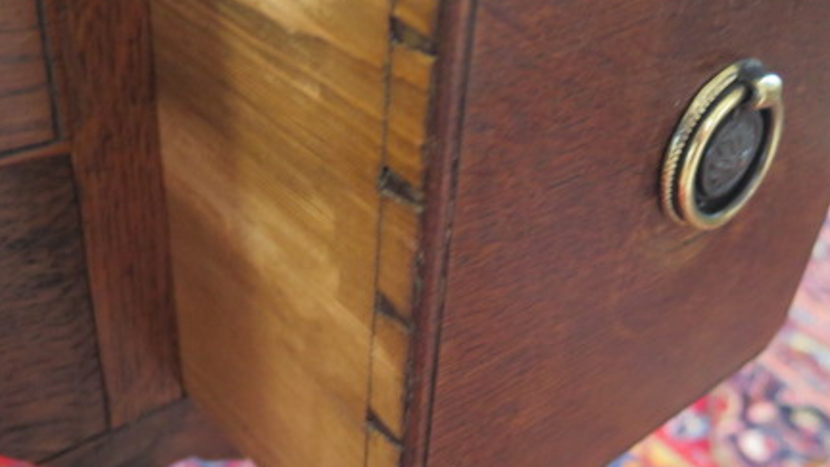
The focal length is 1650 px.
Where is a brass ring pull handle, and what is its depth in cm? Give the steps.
Pixel: (723, 147)
Edges: (684, 223), (761, 64)
Size in pixels = √((761 − 684)² + (223 − 64)²) = 177 px
True size ≈ 5.3 cm
Distance from the camera = focal length × true size / size in pixels = 1650 × 5.3 / 177 = 49.4 cm
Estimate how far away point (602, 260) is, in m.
0.49
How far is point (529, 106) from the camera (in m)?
0.44
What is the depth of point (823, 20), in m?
0.51
